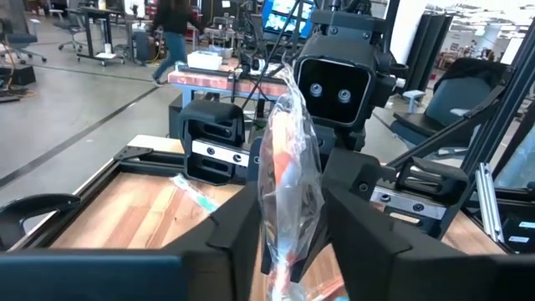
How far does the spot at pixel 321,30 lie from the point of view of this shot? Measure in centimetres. The camera is 21.0 cm from the spot at pixel 321,30.
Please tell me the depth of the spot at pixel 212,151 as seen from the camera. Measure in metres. It's 0.194 m away.
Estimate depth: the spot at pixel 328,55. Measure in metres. It's roughly 0.163 m from the lens.
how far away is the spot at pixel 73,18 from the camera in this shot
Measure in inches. Its depth is about 188.2 in.
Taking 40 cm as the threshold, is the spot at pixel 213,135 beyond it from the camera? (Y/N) N
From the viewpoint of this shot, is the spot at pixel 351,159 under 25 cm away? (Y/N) Y
